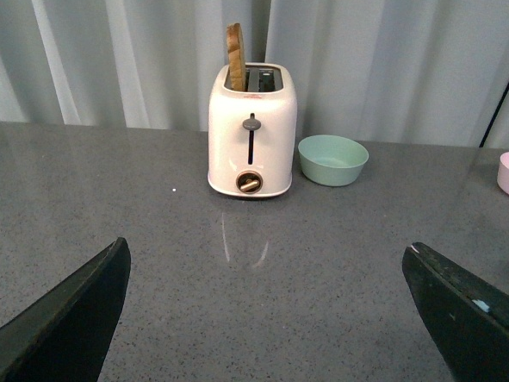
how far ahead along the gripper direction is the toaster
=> approximately 34.4 centimetres
